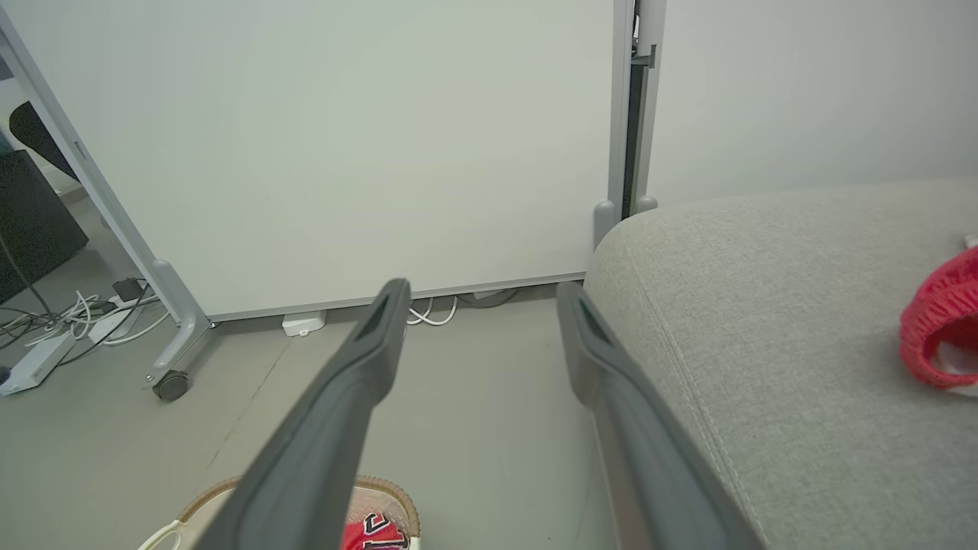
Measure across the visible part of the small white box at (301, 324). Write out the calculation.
Real span ≈ 9.6 cm
Edge pixels: (283, 326), (324, 322)
Span in pixels = √((324 − 283)² + (326 − 322)²) = 41 px
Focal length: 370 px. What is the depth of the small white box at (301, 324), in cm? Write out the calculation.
Depth = focal length × real span ÷ span in pixels = 370 × 9.6 ÷ 41 = 86.6 cm
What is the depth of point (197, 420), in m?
0.719
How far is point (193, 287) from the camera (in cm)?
83.9
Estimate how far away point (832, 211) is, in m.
0.355
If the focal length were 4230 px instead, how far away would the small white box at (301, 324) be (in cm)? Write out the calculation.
Depth = focal length × real span ÷ span in pixels = 4230 × 9.6 ÷ 41 = 990.4 cm
